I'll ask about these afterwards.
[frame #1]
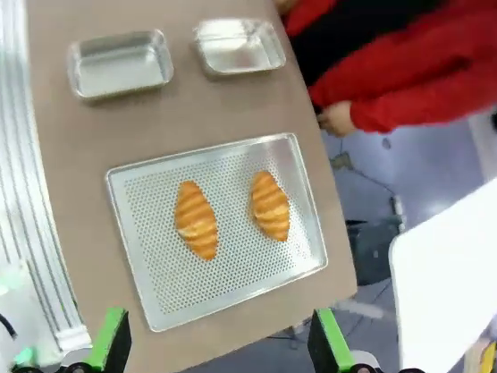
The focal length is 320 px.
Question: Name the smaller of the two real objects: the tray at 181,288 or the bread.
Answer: the bread

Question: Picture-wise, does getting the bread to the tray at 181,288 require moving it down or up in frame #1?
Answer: down

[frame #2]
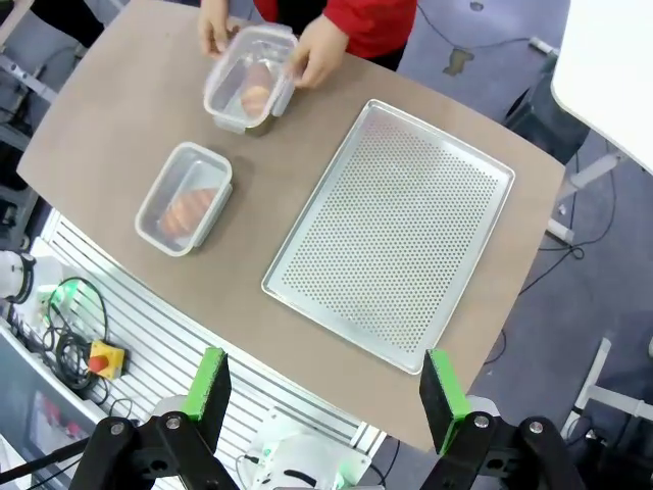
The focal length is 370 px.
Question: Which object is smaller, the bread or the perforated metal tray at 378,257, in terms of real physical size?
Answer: the bread

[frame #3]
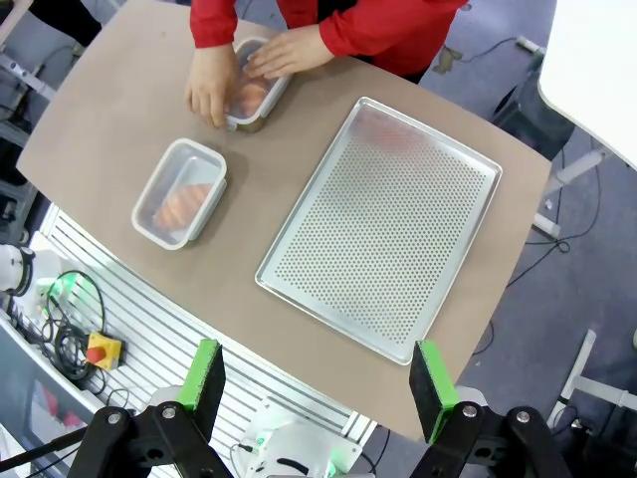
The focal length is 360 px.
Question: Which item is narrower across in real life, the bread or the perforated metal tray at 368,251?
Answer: the bread

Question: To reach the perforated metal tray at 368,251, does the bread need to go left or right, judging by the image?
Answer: right

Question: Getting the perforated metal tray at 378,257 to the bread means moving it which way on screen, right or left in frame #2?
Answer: left

